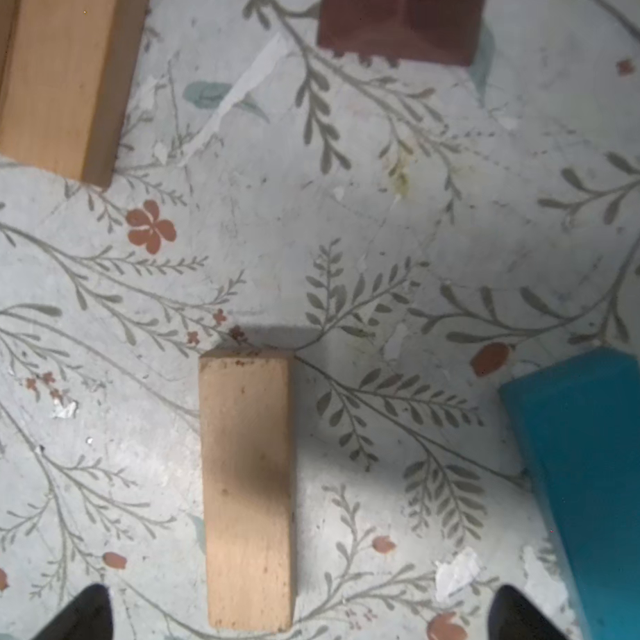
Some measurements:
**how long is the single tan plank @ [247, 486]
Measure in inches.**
I'd guess 3.0 in.

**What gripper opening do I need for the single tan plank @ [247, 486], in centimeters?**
I'd say 2.6 cm.

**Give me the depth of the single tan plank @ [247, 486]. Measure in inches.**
It's roughly 5.0 in from the lens.

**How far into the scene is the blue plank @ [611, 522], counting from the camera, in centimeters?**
Around 11.8 cm.

